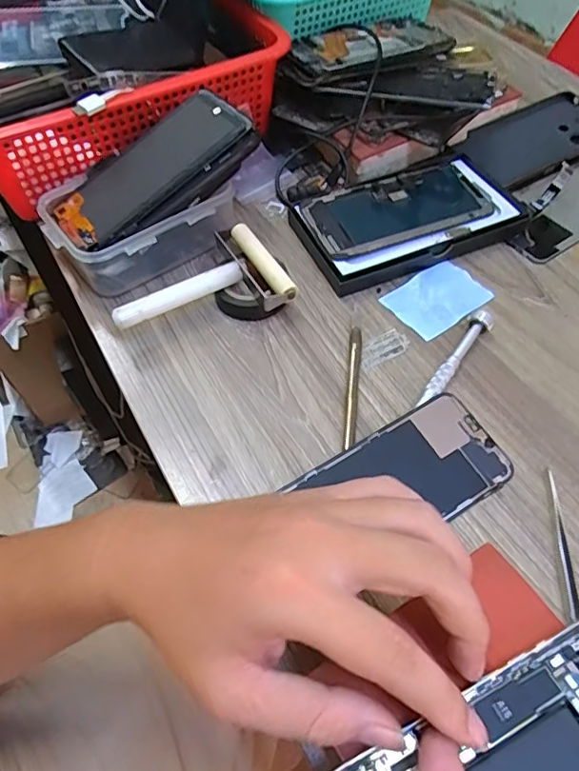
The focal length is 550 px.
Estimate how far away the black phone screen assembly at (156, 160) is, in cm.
41.4
